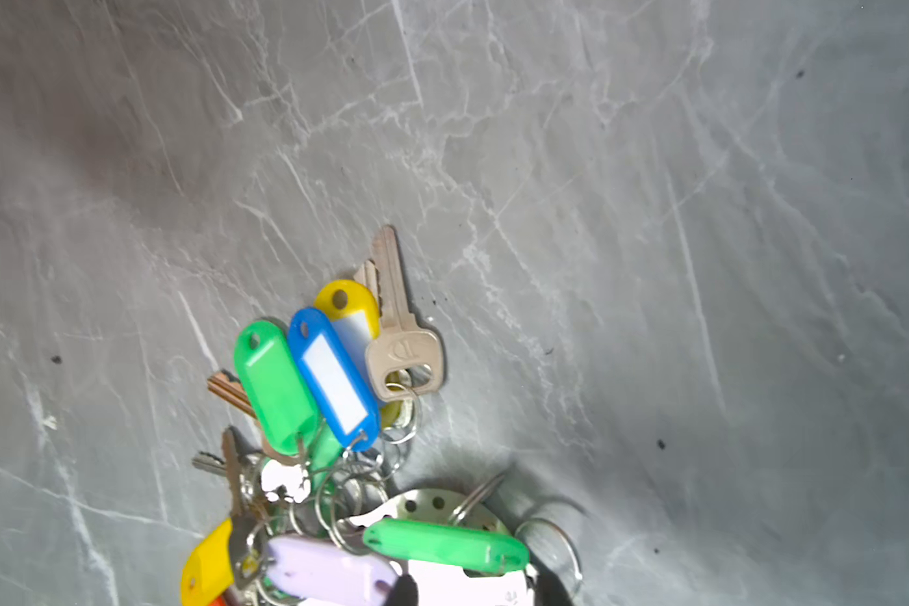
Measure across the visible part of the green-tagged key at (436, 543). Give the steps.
Actual size ≈ 5.0 cm
Edge pixels: (364, 532), (528, 559)
Size in the image = √((528 − 364)² + (559 − 532)²) = 166 px
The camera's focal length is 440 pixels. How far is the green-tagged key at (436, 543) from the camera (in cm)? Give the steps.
Distance from the camera = focal length × actual size / size in the image = 440 × 5.0 / 166 = 13.3 cm
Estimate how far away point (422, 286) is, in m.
0.14
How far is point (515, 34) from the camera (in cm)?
13.2
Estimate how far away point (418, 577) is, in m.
0.14
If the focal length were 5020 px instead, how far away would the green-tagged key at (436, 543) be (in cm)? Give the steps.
Distance from the camera = focal length × actual size / size in the image = 5020 × 5.0 / 166 = 151.2 cm
